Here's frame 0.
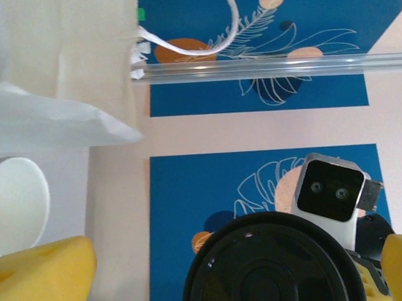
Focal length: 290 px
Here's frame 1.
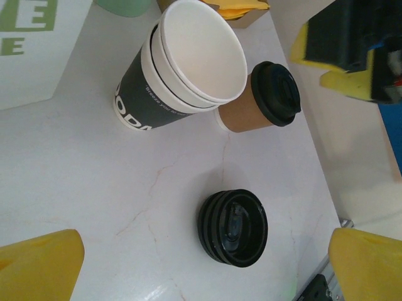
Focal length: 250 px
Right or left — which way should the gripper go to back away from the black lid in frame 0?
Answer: Left
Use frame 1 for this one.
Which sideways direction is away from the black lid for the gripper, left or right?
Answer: Left
